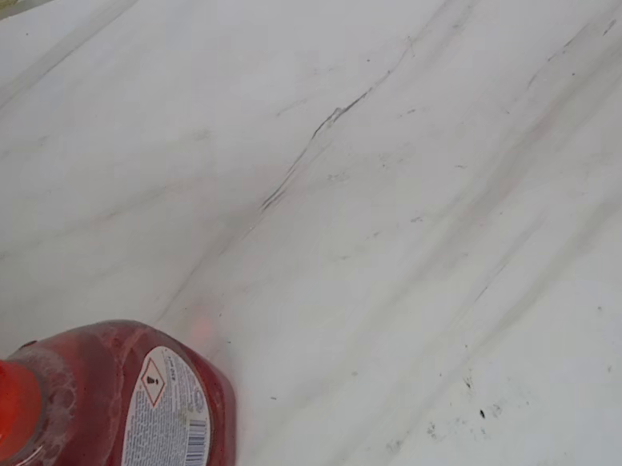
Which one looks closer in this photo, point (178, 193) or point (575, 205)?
point (575, 205)

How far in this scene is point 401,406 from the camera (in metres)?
0.330

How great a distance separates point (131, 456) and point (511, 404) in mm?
214

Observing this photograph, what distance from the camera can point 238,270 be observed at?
1.266 ft

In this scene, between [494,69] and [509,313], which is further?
[494,69]

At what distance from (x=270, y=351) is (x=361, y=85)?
0.659 feet

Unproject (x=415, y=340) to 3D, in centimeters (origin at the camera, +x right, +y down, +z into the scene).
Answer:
(6.8, 6.4, 34.1)

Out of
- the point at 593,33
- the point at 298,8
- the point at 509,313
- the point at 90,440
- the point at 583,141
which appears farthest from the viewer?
the point at 298,8

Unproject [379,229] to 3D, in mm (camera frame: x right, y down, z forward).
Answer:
(49, -3, 373)

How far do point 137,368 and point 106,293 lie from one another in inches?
7.17

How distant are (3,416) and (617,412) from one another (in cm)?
30.6

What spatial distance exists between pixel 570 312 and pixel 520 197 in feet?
0.262

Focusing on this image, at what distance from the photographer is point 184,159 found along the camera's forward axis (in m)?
0.428

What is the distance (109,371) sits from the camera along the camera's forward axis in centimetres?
22.0

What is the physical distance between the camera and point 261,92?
435 millimetres

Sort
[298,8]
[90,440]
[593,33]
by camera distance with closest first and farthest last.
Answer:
1. [90,440]
2. [593,33]
3. [298,8]

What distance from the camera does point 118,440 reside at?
0.711 feet

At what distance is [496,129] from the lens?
38.0 centimetres

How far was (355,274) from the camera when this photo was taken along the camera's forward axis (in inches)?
14.39

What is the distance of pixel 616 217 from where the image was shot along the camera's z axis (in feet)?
1.117

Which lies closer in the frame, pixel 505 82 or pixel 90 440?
pixel 90 440

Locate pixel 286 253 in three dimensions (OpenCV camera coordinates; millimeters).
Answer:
(-15, 13, 382)

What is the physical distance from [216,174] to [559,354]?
0.269 metres
